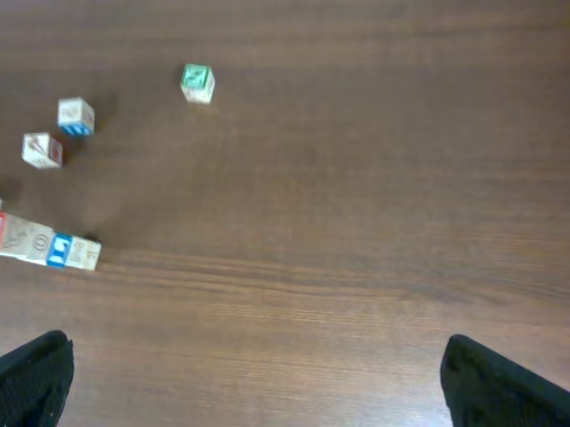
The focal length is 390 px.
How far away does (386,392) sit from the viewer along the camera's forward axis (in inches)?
15.17

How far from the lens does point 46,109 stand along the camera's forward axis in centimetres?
46.5

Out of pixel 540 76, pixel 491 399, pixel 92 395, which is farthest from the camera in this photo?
pixel 540 76

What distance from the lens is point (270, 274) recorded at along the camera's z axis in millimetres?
413

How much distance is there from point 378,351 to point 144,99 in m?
0.395

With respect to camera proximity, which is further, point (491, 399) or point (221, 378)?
point (221, 378)

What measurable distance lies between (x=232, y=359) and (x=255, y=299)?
0.066m

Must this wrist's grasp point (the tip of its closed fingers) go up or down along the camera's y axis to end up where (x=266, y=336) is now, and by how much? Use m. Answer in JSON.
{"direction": "down", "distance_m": 0.093}

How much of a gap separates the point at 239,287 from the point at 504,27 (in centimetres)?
43.8

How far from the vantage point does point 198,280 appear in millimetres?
413

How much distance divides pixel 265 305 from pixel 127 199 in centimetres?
20.0

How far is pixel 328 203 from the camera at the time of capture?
430 millimetres

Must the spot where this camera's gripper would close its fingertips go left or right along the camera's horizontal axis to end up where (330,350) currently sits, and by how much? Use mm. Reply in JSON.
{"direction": "right", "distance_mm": 53}

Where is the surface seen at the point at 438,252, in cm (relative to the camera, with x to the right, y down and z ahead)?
(16.0, 4.0, 41.6)

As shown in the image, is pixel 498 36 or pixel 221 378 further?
pixel 498 36

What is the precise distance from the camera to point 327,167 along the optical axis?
0.440 metres

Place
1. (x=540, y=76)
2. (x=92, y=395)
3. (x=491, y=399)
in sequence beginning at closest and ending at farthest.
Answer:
(x=491, y=399)
(x=92, y=395)
(x=540, y=76)

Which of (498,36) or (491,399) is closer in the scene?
(491,399)

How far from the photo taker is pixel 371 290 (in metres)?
0.408

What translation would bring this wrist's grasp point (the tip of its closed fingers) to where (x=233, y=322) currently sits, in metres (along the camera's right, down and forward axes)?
(-0.047, 0.080, 0.308)

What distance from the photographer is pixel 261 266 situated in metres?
0.415

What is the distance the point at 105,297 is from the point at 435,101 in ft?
1.425

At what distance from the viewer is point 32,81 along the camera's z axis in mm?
476

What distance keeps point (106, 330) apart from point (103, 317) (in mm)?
14

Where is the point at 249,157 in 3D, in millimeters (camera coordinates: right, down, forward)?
(-41, -65, 445)

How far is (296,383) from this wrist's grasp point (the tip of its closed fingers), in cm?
32.5

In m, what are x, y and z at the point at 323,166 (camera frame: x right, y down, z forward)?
(0.043, -0.053, 0.440)
